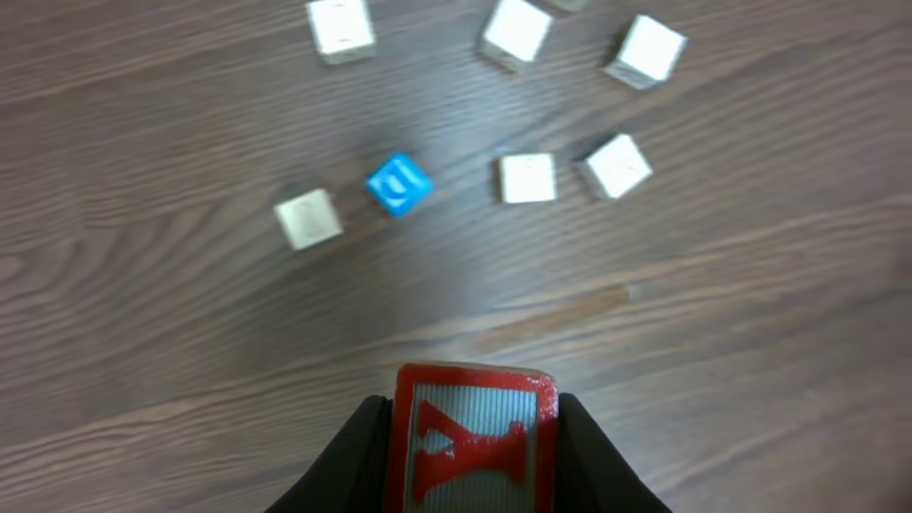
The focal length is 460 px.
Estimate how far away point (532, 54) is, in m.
0.276
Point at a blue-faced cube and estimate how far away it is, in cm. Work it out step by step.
Location: (396, 184)
Edge pixels: (379, 203), (419, 166)
Apparent size = √((419 − 379)² + (203 − 166)²) = 54 px
True size ≈ 3.3 cm
Depth = focal length × true size / apparent size = 460 × 3.3 / 54 = 28.1 cm
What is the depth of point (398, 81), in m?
0.301
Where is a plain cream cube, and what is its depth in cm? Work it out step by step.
Location: (308, 218)
Edge pixels: (282, 230), (334, 208)
Apparent size = √((334 − 282)² + (230 − 208)²) = 56 px
True size ≈ 3.5 cm
Depth = focal length × true size / apparent size = 460 × 3.5 / 56 = 28.8 cm
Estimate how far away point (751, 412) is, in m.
0.361
